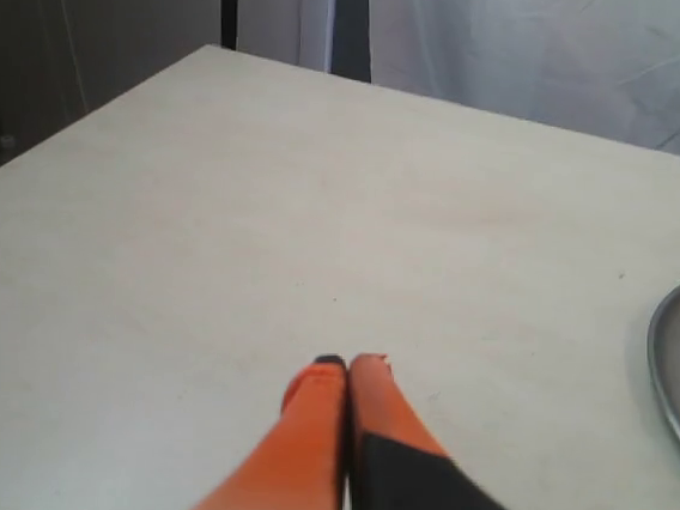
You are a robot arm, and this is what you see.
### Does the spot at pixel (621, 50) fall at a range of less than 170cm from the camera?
yes

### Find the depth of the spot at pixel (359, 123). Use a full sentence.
From where the picture was taken, the spot at pixel (359, 123) is about 60.4cm away.

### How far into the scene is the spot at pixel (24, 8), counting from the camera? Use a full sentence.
From the viewpoint of this photo, the spot at pixel (24, 8) is 124.2cm away.

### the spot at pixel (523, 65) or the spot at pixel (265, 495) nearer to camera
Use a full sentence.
Of the spot at pixel (523, 65) and the spot at pixel (265, 495), the one in front from the camera's view is the spot at pixel (265, 495).

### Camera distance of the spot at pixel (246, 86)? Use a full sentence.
Judging by eye, the spot at pixel (246, 86) is 64.5cm from the camera.

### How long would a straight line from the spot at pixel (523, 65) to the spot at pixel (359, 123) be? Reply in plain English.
Straight-line distance, the spot at pixel (523, 65) to the spot at pixel (359, 123): 29.3cm.

